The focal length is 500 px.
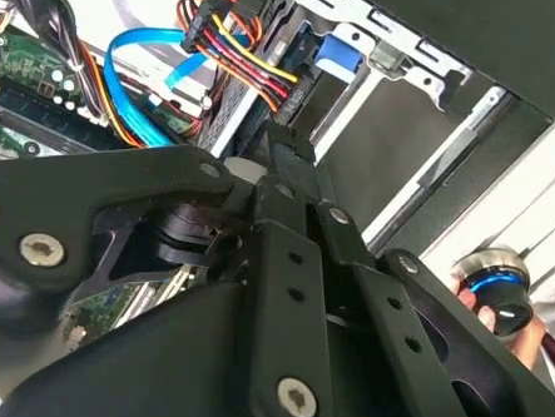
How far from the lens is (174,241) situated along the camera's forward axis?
0.354ft

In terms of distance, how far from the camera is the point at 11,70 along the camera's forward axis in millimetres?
334

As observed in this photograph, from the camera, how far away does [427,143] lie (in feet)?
0.804

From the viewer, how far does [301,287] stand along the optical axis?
8.5 centimetres

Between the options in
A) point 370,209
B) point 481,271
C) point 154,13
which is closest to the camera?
point 370,209

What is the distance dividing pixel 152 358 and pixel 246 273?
29mm

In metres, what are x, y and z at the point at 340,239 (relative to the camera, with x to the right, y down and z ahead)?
(0.015, 0.007, 0.121)

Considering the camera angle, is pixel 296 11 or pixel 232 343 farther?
pixel 296 11

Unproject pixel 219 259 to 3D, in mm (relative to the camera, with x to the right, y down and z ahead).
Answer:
(-13, 11, 111)

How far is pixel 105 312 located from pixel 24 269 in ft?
1.388

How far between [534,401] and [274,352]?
0.056 metres

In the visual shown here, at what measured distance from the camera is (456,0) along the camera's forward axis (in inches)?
6.61

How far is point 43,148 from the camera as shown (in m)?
0.370

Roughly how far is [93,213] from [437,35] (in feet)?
0.467

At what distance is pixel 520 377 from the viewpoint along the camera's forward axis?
0.099 meters

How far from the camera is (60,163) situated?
8.6 cm

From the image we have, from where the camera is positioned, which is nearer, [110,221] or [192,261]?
[110,221]

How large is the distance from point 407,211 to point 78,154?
165 millimetres

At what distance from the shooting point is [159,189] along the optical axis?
96mm

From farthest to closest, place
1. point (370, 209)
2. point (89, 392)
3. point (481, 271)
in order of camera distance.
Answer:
point (481, 271) > point (370, 209) > point (89, 392)

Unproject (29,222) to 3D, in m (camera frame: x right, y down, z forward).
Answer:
(-0.036, 0.002, 0.070)

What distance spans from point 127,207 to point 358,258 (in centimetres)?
5.5

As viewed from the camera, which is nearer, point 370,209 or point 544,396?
point 544,396
